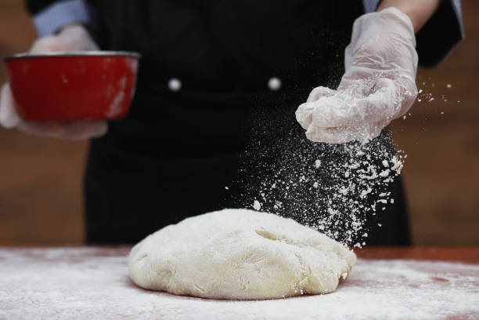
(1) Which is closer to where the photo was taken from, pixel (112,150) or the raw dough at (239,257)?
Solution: the raw dough at (239,257)
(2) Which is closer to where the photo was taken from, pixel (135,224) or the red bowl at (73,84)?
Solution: the red bowl at (73,84)
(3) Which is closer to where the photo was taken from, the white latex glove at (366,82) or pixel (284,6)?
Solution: the white latex glove at (366,82)
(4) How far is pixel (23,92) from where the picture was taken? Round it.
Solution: 117 cm
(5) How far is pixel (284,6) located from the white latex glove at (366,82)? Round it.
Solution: 29 cm
